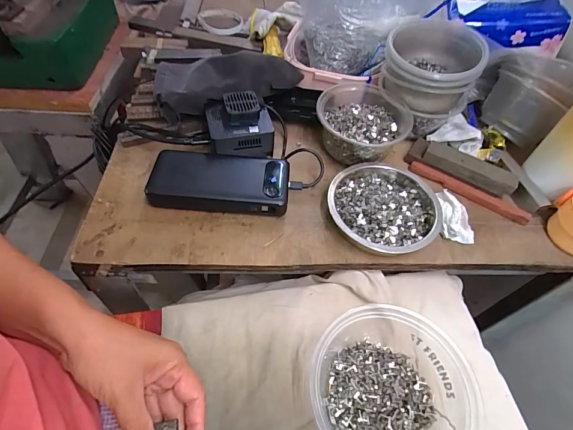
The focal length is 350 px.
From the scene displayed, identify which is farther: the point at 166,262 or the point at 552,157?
the point at 552,157

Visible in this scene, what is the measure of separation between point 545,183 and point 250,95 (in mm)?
370

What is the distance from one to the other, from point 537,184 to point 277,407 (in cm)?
39.4

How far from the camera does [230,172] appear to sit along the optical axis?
0.40m

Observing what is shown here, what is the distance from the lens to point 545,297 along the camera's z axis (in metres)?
0.45

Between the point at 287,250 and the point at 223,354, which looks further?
the point at 287,250

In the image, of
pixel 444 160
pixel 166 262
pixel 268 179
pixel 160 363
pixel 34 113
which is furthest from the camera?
pixel 34 113

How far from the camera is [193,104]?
0.43m

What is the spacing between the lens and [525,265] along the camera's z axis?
38.0cm

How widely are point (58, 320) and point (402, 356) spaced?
0.978ft

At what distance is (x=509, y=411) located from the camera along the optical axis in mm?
326

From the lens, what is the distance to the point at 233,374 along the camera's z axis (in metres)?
0.32

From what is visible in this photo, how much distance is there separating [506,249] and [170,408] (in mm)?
377

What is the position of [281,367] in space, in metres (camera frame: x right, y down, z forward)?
(-0.005, 0.143, 0.324)

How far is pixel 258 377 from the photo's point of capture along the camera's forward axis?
31.8cm

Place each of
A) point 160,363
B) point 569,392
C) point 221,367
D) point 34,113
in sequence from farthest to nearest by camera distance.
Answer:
point 34,113 → point 569,392 → point 221,367 → point 160,363

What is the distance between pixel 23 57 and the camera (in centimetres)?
52.0

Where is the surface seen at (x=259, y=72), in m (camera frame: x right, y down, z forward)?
(-0.035, -0.188, 0.456)

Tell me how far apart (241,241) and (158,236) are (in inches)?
3.48

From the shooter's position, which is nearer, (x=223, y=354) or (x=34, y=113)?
(x=223, y=354)

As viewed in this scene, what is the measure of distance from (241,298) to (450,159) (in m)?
0.31

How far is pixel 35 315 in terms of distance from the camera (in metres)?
0.26

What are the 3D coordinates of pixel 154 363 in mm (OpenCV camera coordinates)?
(-103, 116, 269)
